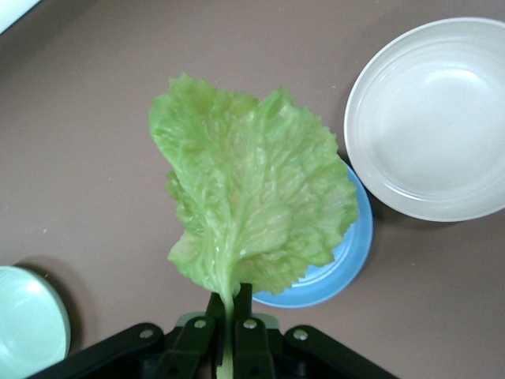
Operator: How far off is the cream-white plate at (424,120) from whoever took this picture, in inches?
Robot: 12.9in.
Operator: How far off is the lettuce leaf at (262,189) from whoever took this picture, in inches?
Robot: 5.2in.
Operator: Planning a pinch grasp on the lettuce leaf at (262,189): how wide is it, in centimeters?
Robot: 8.3cm.
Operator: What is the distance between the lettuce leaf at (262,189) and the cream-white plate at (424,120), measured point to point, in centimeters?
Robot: 27.6cm.
